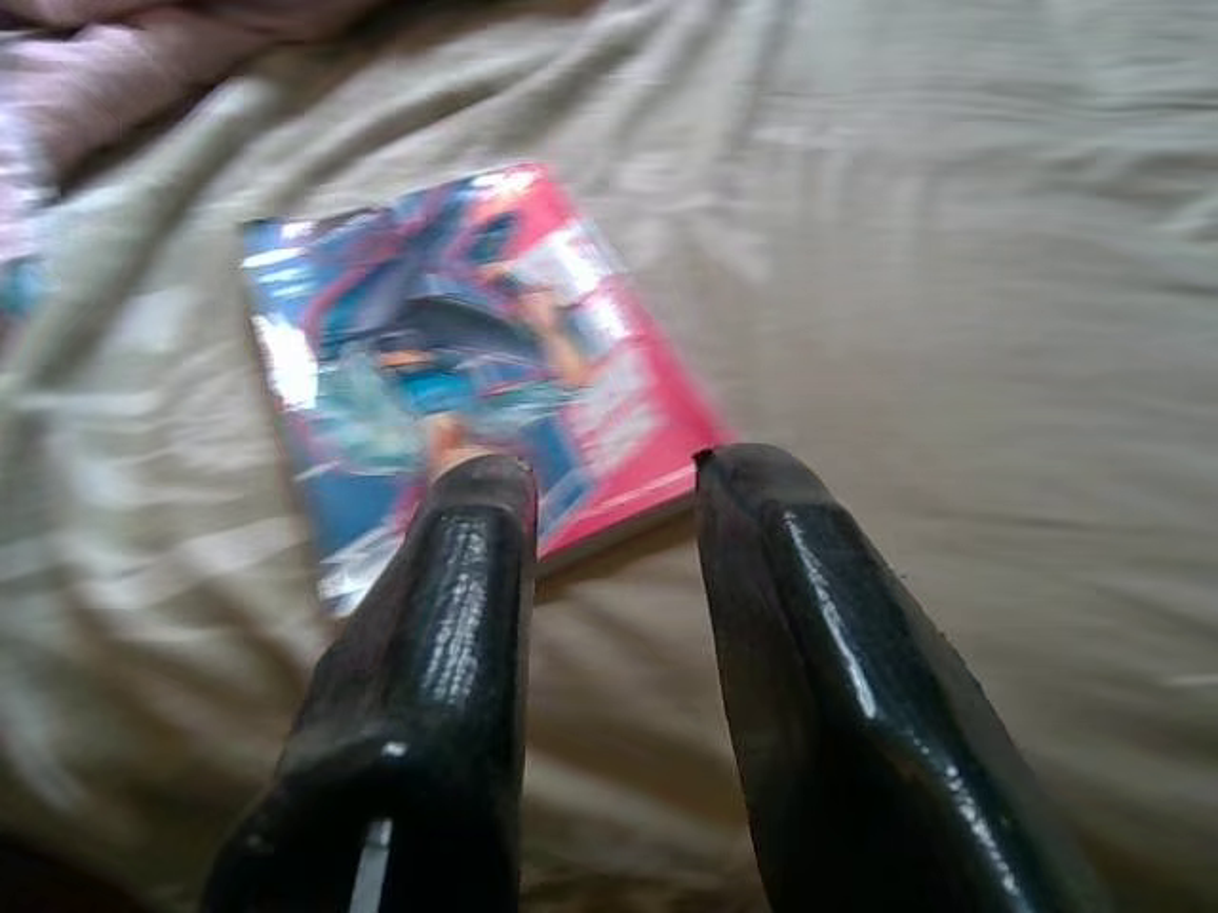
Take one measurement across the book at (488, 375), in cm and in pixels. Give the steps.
True size: about 15.0 cm
Opposite edges: (282, 421), (663, 337)
Apparent size = sqrt((663 - 282)^2 + (421 - 337)^2) = 390 px
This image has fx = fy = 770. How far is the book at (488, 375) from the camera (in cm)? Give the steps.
Distance = focal length * true size / apparent size = 770 * 15.0 / 390 = 29.6 cm
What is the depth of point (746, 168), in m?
0.38
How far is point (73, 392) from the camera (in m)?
0.32
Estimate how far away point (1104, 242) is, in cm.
33.6
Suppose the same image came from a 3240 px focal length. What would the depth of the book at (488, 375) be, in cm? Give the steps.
Distance = focal length * true size / apparent size = 3240 * 15.0 / 390 = 124.6 cm
